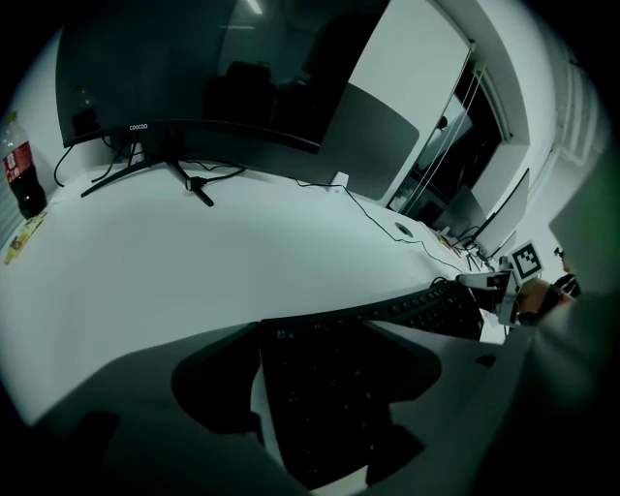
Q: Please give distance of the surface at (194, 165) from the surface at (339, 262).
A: ~15.2 inches
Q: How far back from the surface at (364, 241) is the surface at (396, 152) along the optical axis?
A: ~1.8 inches
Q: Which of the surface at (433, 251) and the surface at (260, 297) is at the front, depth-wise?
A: the surface at (260, 297)
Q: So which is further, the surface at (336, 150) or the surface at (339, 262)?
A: the surface at (336, 150)
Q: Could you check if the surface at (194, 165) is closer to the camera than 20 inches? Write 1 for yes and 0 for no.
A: 1
